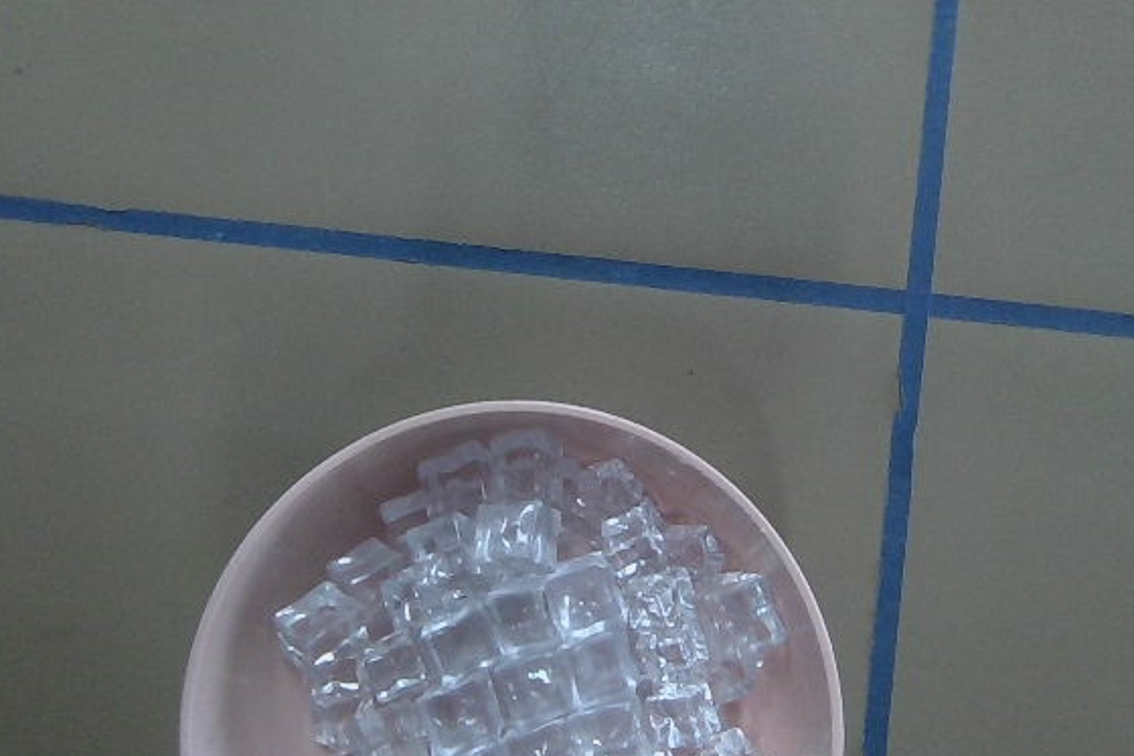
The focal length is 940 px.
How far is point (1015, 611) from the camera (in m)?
0.383
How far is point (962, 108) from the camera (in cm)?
39.3
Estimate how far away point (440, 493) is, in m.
0.330
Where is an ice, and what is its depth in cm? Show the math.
Pixel: (531, 684)
Opposite edges: (499, 699), (571, 679)
Apparent size = √((571 − 499)² + (699 − 679)²) = 75 px
Actual size ≈ 2.6 cm
Distance = focal length × actual size / apparent size = 940 × 2.6 / 75 = 32.6 cm
